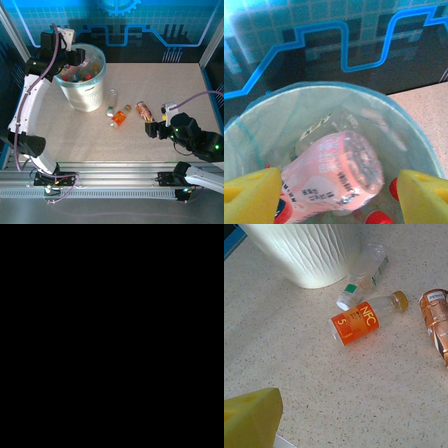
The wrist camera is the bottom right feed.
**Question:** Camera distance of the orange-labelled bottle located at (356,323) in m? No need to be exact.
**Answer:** 0.38 meters.

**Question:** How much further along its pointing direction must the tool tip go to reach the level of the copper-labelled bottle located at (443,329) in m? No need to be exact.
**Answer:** 0.24 meters.

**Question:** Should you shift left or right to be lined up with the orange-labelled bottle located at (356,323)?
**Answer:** Left.

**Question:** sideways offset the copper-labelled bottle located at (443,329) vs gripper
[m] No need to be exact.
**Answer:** Right 0.12 meters.

